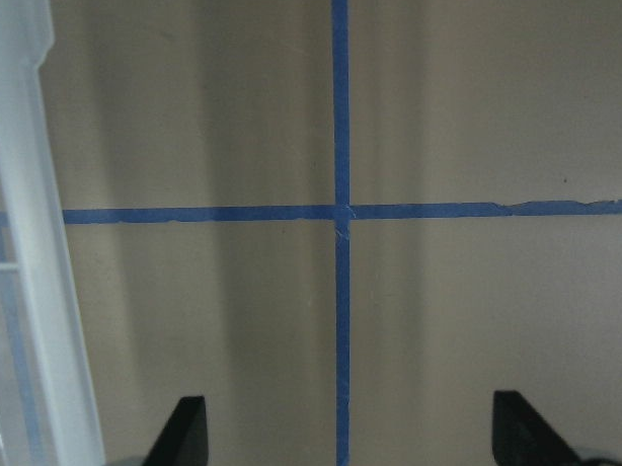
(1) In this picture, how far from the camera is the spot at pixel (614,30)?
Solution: 29.1 cm
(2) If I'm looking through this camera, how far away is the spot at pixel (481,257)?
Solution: 32.6 cm
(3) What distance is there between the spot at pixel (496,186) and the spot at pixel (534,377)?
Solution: 14.8 cm
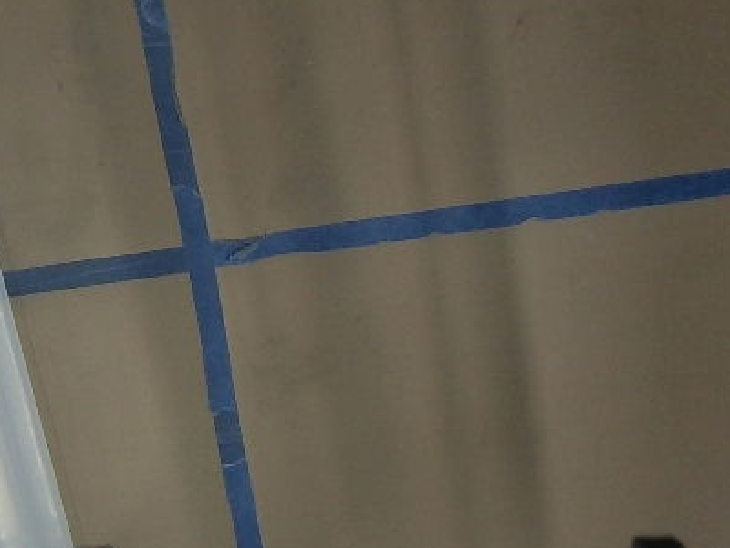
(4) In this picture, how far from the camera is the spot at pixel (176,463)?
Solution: 32.9 cm
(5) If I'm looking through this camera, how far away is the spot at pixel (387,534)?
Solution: 34.4 cm
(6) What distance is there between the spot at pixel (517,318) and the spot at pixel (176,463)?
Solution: 14.3 cm
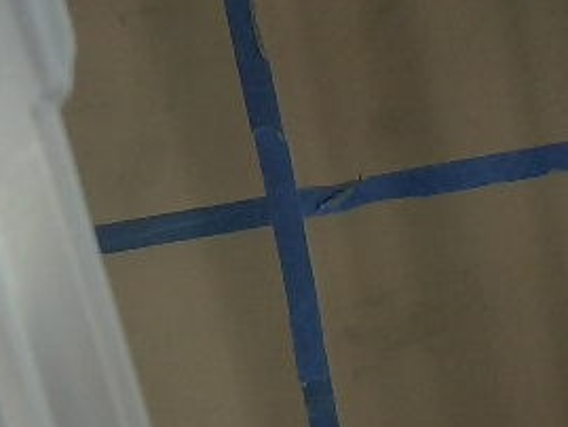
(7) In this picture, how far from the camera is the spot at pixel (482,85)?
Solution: 30.1 cm
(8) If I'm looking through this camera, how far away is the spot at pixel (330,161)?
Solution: 30.9 cm
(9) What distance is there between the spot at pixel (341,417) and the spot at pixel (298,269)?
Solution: 5.5 cm
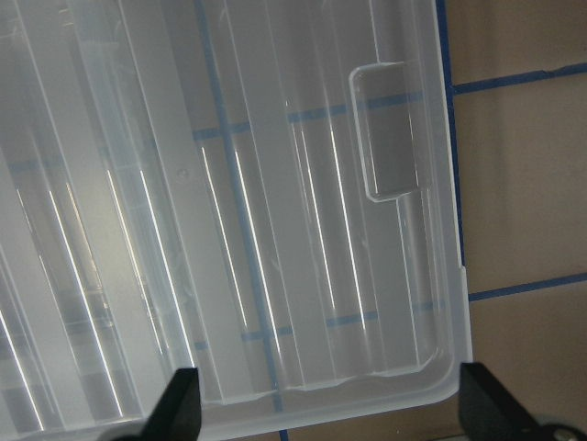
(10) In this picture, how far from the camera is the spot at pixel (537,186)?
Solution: 47.9 cm
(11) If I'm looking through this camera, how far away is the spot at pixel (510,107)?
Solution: 45.6 cm
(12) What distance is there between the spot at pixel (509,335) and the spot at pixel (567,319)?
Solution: 7.4 cm
